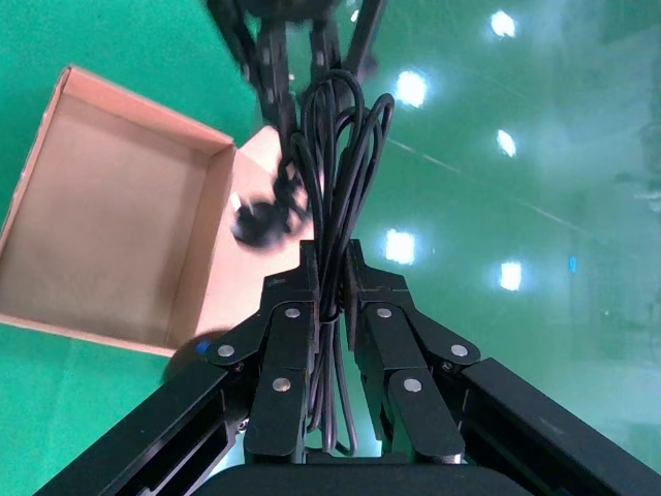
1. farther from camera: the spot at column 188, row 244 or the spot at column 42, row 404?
The spot at column 188, row 244.
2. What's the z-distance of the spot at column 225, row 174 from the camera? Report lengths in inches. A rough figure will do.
19 inches.
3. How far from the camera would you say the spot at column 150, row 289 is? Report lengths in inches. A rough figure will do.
18 inches.
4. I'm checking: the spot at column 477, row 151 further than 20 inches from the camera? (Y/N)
Y.
